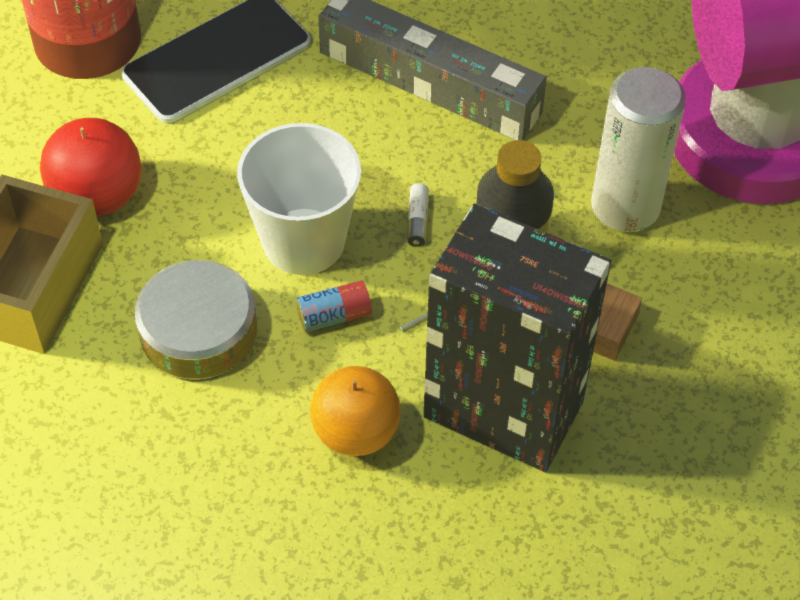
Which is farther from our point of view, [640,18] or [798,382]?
[640,18]

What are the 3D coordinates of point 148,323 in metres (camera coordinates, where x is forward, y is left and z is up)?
(1.164, 0.177, -0.017)

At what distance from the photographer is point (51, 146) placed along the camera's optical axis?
1.22 metres

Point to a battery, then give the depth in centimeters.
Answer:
(334,306), 118.7 centimeters

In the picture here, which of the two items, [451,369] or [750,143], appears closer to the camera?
[451,369]

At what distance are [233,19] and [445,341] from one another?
0.42 metres

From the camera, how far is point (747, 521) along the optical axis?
112.1 centimetres

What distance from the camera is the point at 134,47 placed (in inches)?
53.00

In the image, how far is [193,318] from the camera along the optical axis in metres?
1.17

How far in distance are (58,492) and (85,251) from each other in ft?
0.61

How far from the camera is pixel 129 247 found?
48.96 inches

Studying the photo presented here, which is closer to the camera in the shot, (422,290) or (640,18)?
(422,290)

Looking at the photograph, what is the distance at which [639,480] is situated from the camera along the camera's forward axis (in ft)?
3.73

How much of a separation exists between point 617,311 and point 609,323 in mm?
12

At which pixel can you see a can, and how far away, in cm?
(637,148), 116.9 cm

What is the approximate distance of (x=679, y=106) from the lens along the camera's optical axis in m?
1.15

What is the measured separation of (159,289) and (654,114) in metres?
0.37

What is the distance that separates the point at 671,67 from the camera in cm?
134.9

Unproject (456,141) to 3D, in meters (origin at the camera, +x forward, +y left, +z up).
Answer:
(1.304, -0.044, 0.125)
